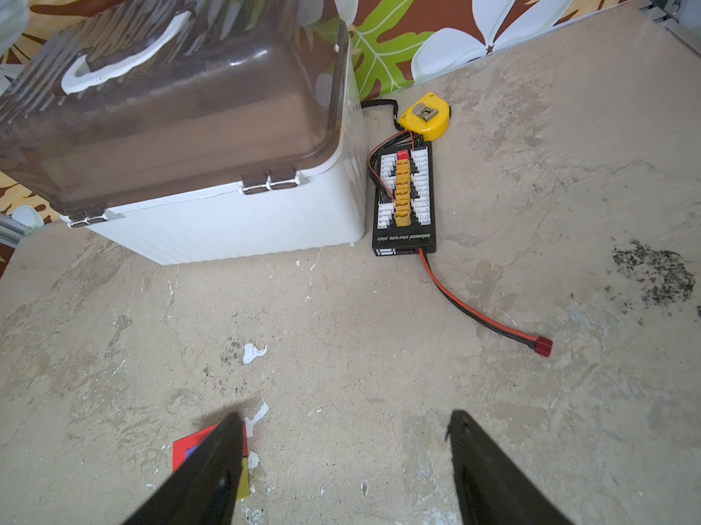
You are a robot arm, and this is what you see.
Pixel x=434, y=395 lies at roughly 10.4 inches from the camera.
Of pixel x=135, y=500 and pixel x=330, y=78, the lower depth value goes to pixel x=330, y=78.
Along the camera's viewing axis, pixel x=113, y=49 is 9.4 inches out.
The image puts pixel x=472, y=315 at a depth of 10.9 inches.
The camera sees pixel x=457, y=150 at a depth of 14.5 inches.
